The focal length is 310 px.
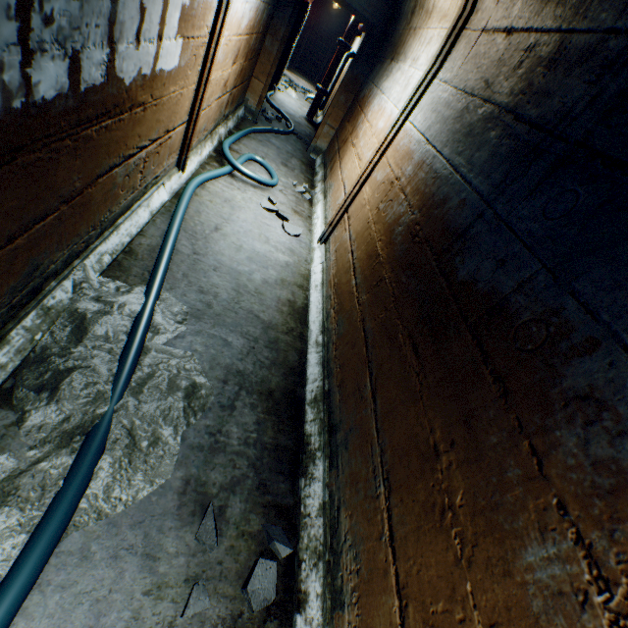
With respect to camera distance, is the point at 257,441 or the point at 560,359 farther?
the point at 257,441

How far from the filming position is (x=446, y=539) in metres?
1.01

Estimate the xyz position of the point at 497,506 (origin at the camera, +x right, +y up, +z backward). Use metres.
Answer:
(0.53, -0.56, -0.91)

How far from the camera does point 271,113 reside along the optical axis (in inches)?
266

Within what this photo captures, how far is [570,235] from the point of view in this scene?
1029mm

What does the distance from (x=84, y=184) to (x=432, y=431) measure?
6.49 feet

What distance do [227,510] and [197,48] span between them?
3.04 m

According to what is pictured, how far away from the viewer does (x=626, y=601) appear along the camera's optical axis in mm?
630

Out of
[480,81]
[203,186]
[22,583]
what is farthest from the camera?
[203,186]

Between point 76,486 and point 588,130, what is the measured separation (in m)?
2.35

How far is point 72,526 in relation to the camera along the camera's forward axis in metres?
1.23

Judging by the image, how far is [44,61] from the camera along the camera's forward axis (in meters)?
1.01

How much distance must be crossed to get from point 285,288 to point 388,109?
2340 millimetres

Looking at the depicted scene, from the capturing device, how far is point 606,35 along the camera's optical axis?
3.91 ft

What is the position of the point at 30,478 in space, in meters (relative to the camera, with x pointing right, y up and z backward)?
(-1.11, -0.64, -1.23)

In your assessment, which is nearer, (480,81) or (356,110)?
(480,81)

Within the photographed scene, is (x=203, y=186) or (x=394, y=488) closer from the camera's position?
(x=394, y=488)

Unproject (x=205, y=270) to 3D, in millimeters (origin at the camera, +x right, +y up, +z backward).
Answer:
(-890, 359, -2578)

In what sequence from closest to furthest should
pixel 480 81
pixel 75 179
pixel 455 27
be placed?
pixel 75 179, pixel 480 81, pixel 455 27

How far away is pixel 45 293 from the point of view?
1609 millimetres

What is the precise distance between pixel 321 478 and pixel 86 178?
1.99 metres

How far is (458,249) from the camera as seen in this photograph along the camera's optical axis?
150 cm

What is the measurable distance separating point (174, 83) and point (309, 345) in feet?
6.85
